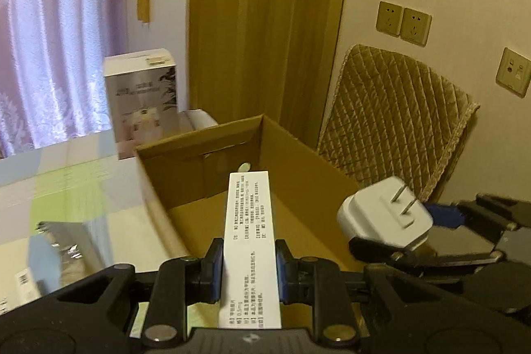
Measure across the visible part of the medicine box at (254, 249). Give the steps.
Real size ~ 2.2 cm
Edge pixels: (223, 249), (275, 249)
Size in pixels = 275 - 223 = 52 px
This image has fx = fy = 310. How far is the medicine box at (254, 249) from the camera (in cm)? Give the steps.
Distance from the camera = focal length * real size / size in pixels = 310 * 2.2 / 52 = 13.1 cm
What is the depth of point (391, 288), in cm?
7.7
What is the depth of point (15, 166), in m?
0.526
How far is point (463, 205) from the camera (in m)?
0.193
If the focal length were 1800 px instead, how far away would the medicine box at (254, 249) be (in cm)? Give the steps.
Distance from the camera = focal length * real size / size in pixels = 1800 * 2.2 / 52 = 76.2 cm
